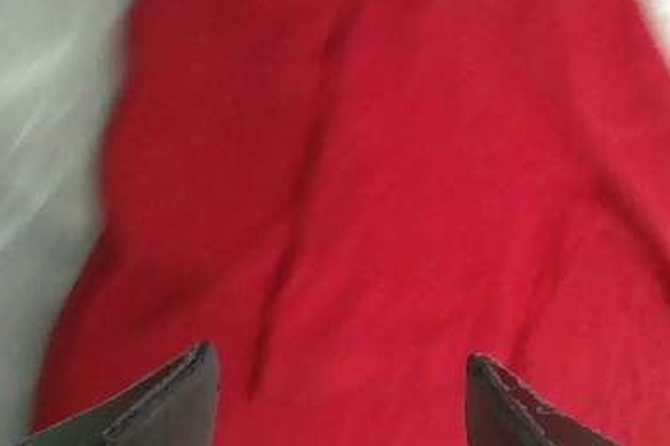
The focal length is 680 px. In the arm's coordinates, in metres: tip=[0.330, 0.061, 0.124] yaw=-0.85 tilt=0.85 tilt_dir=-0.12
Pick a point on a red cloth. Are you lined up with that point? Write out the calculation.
Red cloth: at (407, 146)
Where the gripper would land, going straight down: (141, 249)
Error right in the image ≈ 0.118 m
Error up in the image ≈ 0.023 m
Image right, in the arm's axes = (cos(yaw), sin(yaw)) = (cos(-0.85), sin(-0.85)) = (0.660, -0.751)
Image up, in the arm's axes = (-sin(yaw), cos(yaw)) = (0.751, 0.660)
Move = error right · image right + error up · image up = 0.118 · (0.660, -0.751) + 0.023 · (0.751, 0.660) = (0.095, -0.073) m
Target = tip + move = (0.330, 0.061) + (0.095, -0.073) = (0.425, -0.012) m
Distance to move = √(0.095² + (-0.073)²) = 0.120 m
Lined up (within 0.02 m)? 0.120 ≥ 0.02, so no
